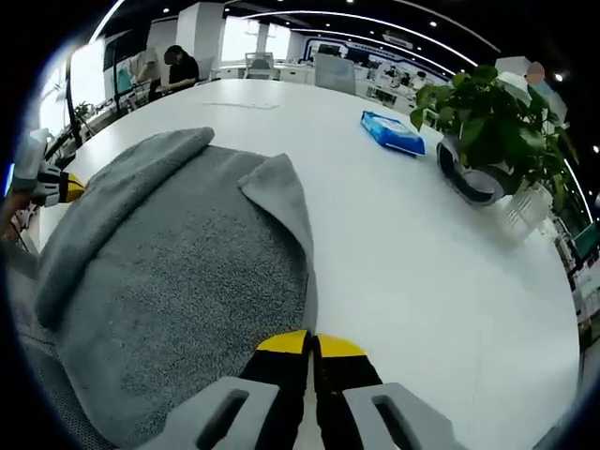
[request] The towel seen at x=179, y=282: more than 3 inches from the lens or not? Write 1 for yes and 0 for no.
[reply] 1
[request] I want to know how far the blue packet seen at x=392, y=130 is from the camera. (in inches)
[reply] Maybe 12.8 inches.
[request] How far into the scene is point x=378, y=243, counting from the camera (inches)?
[reply] 6.8 inches.
